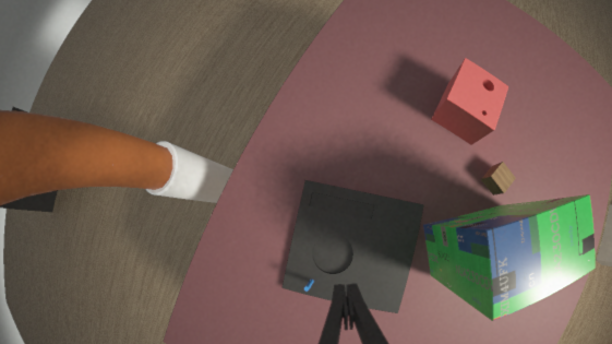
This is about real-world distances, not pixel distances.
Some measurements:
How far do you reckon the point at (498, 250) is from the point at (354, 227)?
approximately 19 cm

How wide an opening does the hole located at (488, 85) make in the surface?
approximately 2 cm

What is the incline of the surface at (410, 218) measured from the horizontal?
approximately 0 degrees

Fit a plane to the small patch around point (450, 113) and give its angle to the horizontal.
approximately 90 degrees

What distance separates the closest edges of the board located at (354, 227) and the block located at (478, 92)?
approximately 11 cm

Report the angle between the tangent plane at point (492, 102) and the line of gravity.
approximately 90 degrees

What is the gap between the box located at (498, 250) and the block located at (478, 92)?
approximately 9 cm

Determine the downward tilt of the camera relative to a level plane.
approximately 75 degrees

